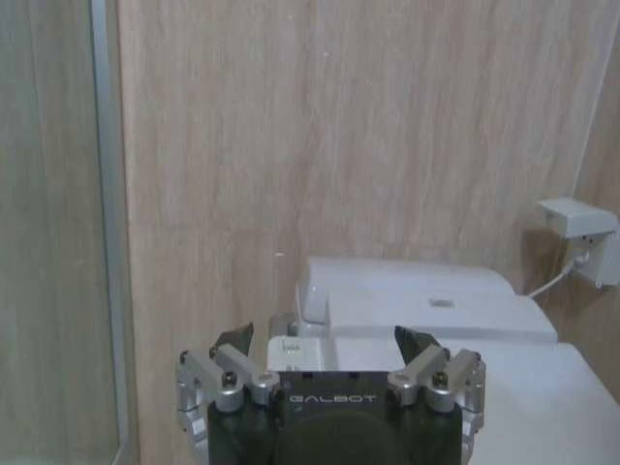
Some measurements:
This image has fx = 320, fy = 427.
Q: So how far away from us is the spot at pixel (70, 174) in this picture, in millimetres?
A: 598 mm
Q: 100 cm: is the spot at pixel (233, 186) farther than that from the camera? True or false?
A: false
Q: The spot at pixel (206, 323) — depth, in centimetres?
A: 74.2 cm
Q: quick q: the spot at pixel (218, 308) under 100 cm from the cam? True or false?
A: true
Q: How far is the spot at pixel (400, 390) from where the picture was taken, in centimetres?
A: 12.8 cm
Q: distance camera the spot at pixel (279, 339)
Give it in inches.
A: 21.5 in
